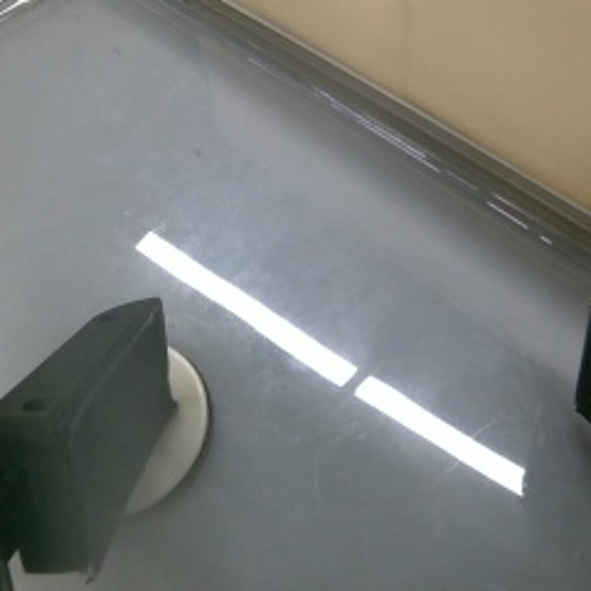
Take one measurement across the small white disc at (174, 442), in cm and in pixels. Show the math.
Actual size: about 2.6 cm
Endpoints: (158, 502), (194, 368)
Size in the image = sqrt((194 - 158)^2 + (502 - 368)^2) = 139 px
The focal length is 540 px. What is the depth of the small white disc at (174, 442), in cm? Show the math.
Distance = focal length * actual size / size in the image = 540 * 2.6 / 139 = 10.1 cm
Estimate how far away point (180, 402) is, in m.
0.107
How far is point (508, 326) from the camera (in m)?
0.116
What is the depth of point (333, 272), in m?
0.124
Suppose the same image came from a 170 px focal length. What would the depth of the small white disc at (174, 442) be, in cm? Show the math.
Distance = focal length * actual size / size in the image = 170 * 2.6 / 139 = 3.2 cm
